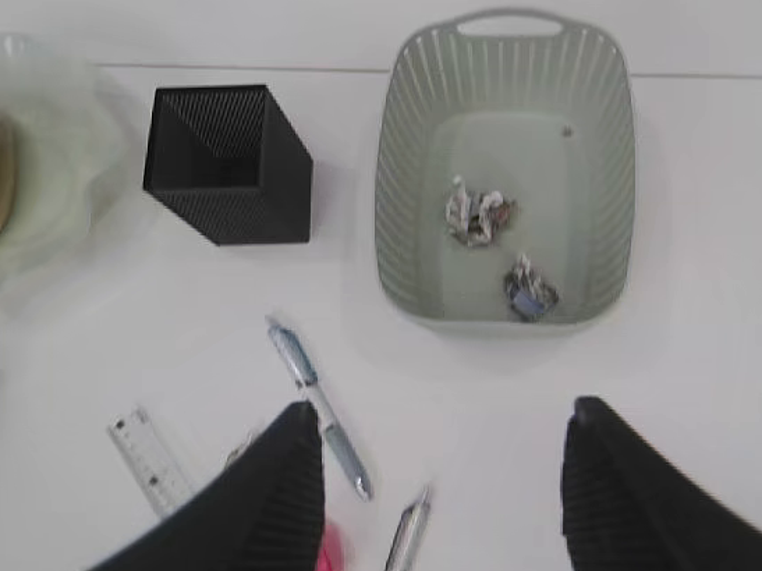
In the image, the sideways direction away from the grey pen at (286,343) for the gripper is right.
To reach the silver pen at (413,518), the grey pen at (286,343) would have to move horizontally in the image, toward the right.
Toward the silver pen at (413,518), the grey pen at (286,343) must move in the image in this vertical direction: down.
